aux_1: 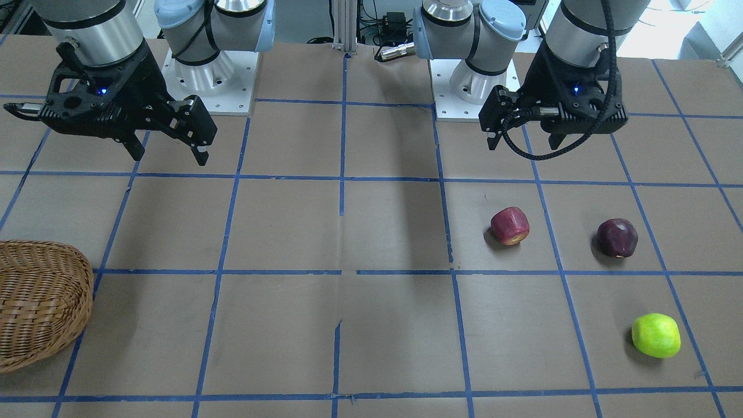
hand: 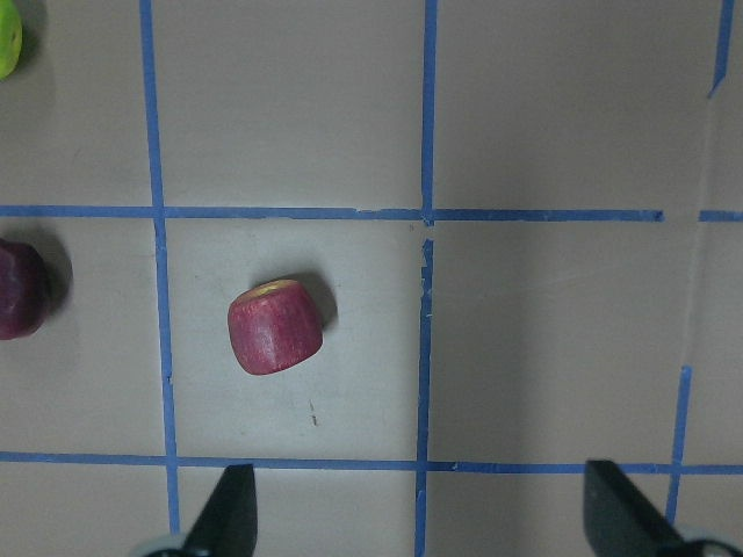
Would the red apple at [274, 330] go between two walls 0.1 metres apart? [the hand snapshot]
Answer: Yep.
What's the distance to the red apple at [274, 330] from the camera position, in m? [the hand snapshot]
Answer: Approx. 0.441 metres.
